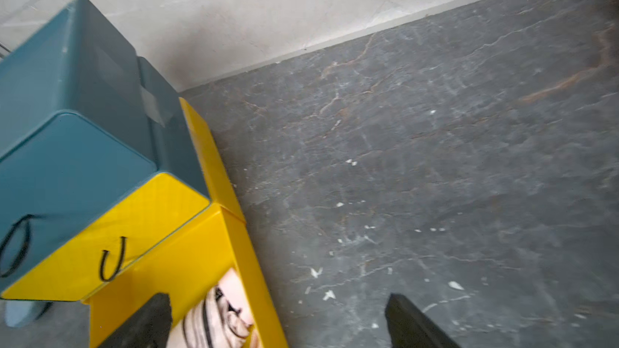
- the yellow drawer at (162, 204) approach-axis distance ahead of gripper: 12.7 centimeters.
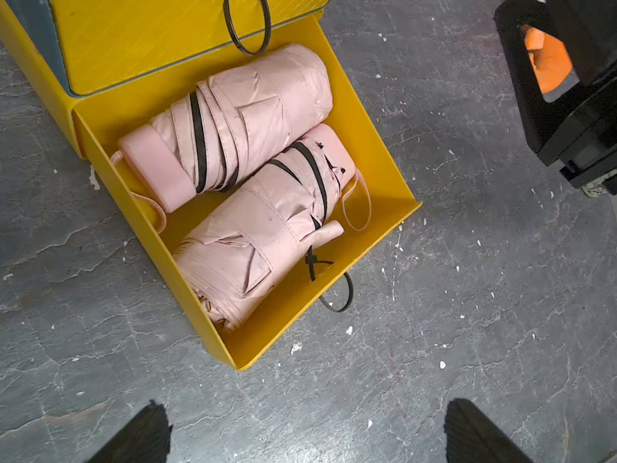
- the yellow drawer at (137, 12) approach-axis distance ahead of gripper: 10.3 centimeters.
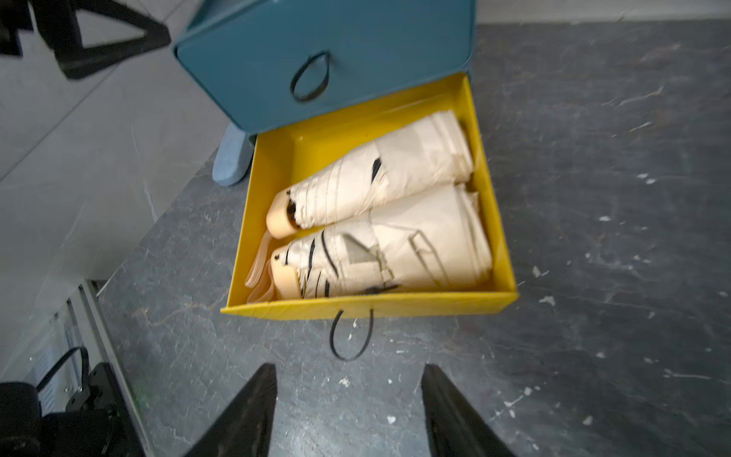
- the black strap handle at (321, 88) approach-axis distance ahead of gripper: 12.5 centimeters.
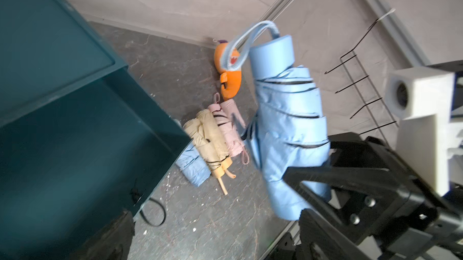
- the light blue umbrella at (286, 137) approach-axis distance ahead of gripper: 5.8 centimeters.
